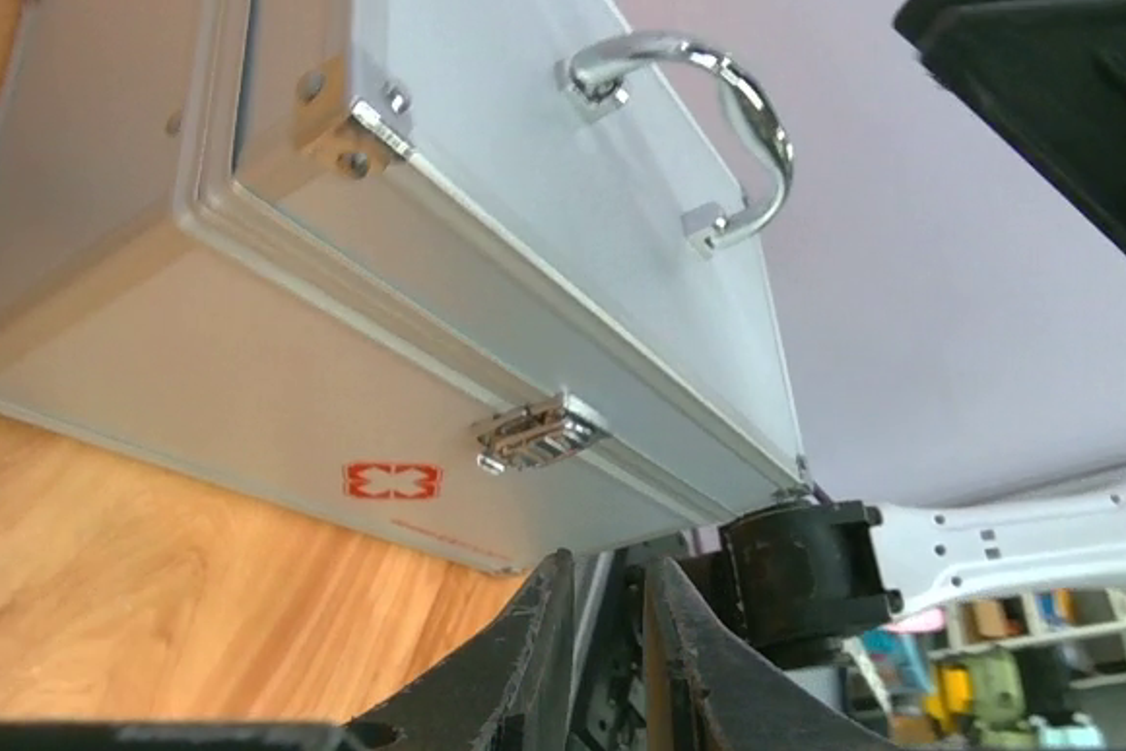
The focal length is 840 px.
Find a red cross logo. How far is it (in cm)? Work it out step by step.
Pixel: (373, 478)
Edges: (344, 481), (439, 481)
Apparent size = 439 − 344 = 95 px
True size ≈ 3.3 cm
Distance = focal length × true size ÷ apparent size = 840 × 3.3 ÷ 95 = 29.2 cm
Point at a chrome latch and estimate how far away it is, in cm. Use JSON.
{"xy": [550, 429], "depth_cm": 25.4}
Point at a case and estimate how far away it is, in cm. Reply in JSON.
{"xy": [362, 268], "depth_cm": 18.6}
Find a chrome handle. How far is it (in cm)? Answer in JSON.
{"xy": [591, 74], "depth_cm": 23.9}
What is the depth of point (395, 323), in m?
0.207
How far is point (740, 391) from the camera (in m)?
0.302
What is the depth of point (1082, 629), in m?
3.934
